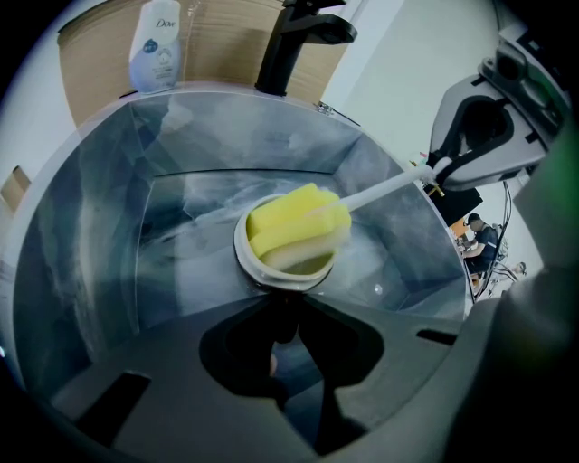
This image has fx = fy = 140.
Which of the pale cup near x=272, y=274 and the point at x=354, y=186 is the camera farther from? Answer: The point at x=354, y=186 is farther.
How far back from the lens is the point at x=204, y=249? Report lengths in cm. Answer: Somewhere near 14.9 cm.
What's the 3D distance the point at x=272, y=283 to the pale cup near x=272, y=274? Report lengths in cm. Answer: I get 0.9 cm.
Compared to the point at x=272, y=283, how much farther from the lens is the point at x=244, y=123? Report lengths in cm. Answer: The point at x=244, y=123 is farther by 5.7 cm.
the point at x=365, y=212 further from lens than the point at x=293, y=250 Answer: yes
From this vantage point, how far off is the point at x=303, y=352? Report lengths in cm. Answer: 12.2 cm from the camera.
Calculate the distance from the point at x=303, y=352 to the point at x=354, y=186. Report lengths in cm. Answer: I'd say 32.6 cm.
